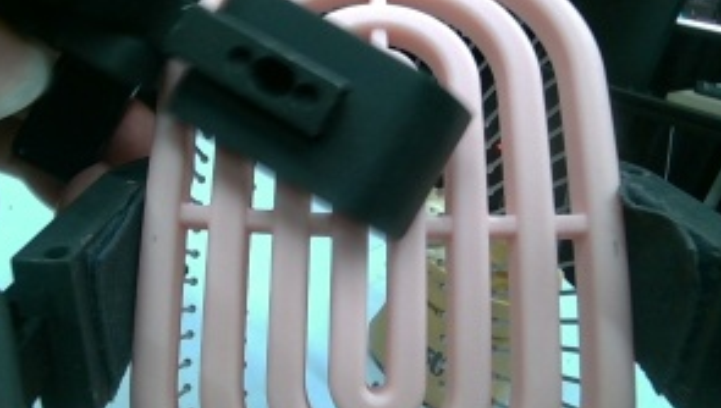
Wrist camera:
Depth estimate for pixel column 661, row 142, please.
153.4 centimeters

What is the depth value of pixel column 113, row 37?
7.2 centimeters

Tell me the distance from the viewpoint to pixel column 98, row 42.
7.3 centimeters

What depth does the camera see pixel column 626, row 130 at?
158.2 centimeters

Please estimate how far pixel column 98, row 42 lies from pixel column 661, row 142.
171.2 centimeters

